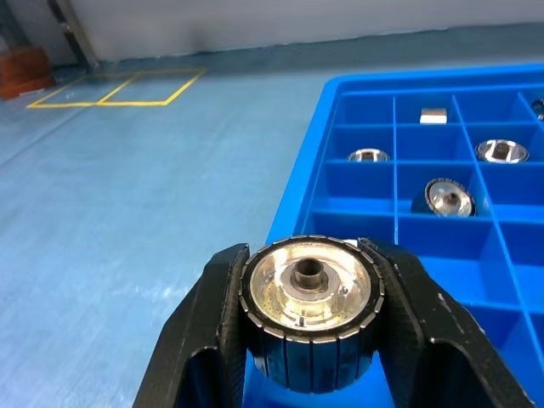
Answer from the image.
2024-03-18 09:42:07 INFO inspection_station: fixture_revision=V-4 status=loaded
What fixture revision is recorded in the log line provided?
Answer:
The recorded fixture revision is V-4.
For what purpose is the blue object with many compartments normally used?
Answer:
It is normally used to hold and sort small items.
What is the depth value of the point at 311,293? I need it in centimetres.
Answer:
7.9
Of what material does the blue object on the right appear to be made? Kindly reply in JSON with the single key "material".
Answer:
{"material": "plastic"}
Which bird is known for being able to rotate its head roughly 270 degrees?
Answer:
The owl
If I'm looking through this camera, how far away is the point at 538,123? I need it in centimetres.
Answer:
23.7
Of the point at 316,318 and the point at 503,295, which is a longer way from the camera?
Answer:
point at 503,295
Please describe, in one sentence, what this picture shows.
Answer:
A dark gripper holds a round metallic part with a ridged dark rim, beside a blue divided tray containing several small metal pieces, with yellow lines marked on the blue-grey surface behind.
